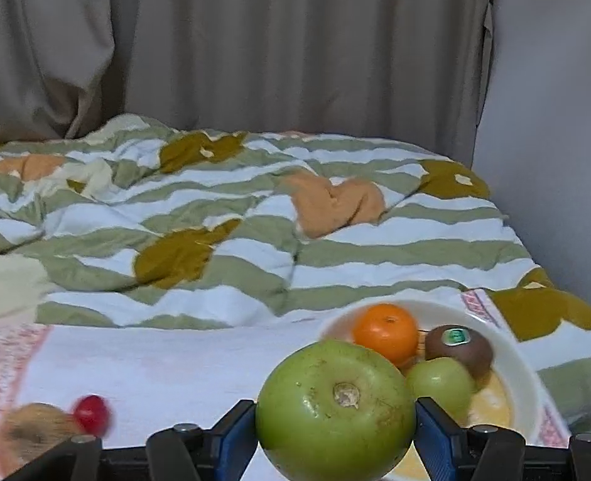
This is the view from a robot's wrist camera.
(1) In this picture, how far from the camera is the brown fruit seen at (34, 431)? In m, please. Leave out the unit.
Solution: 0.259
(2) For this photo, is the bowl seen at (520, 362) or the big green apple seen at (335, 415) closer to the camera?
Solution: big green apple
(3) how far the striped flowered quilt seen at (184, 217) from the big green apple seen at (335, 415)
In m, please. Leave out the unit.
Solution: 0.837
